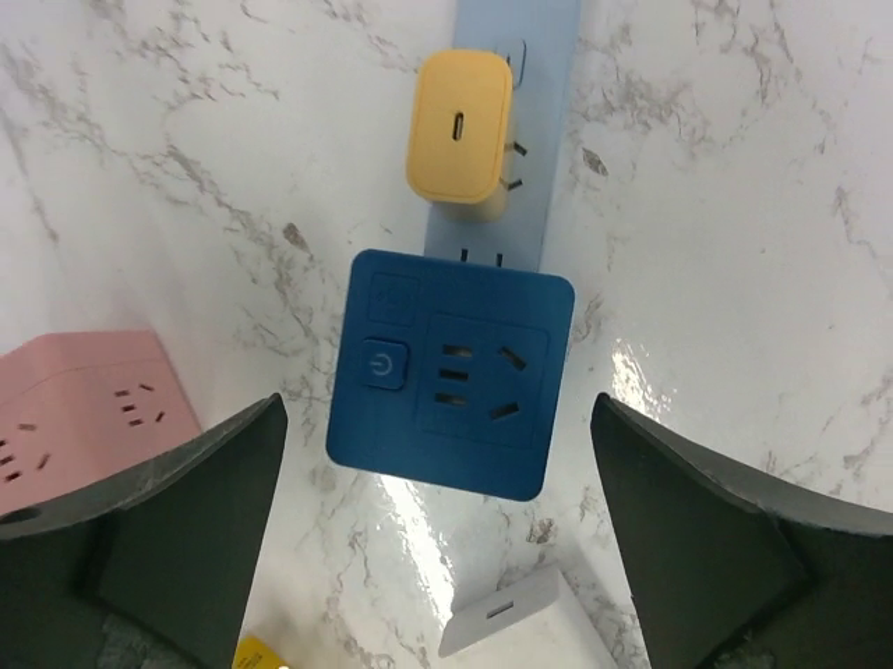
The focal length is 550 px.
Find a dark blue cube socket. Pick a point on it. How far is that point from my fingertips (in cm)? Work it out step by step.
Where the fingertips would meet: at (437, 412), depth: about 14.9 cm
Dark blue cube socket: at (451, 356), depth: about 14.1 cm
Ahead = object depth - fingertip depth = 14.1 - 14.9 = -0.8 cm
Right of the fingertips: about 0.4 cm
Down from the fingertips: about -1.6 cm
Distance = sqrt(ahead^2 + right^2 + down^2) = sqrt((-0.8)^2 + 0.4^2 + (-1.6)^2) = 1.8 cm
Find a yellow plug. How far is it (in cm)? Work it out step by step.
Position in the image: (461, 135)
Edges: (412, 127), (512, 139)
Size in the image = sqrt((512 - 412)^2 + (139 - 127)^2) = 101 px
Real size: about 2.9 cm
Distance from the camera = focal length * real size / size in the image = 550 * 2.9 / 101 = 15.8 cm
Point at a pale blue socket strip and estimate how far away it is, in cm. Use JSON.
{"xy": [532, 31], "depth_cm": 21.5}
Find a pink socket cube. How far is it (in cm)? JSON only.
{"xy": [94, 404], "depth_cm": 19.7}
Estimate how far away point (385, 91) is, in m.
0.23
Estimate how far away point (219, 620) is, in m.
0.11
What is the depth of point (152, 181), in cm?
24.7
